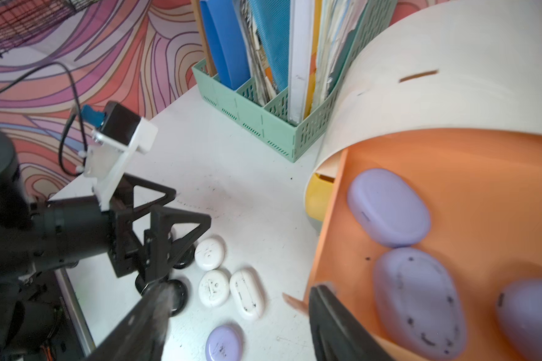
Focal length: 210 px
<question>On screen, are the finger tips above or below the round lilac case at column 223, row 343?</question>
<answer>above</answer>
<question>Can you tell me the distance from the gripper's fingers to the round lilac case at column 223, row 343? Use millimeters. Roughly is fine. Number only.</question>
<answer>248</answer>
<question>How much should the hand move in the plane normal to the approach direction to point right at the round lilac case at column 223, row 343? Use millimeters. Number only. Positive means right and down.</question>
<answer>[-28, 227]</answer>
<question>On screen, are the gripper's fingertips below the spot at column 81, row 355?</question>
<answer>no</answer>
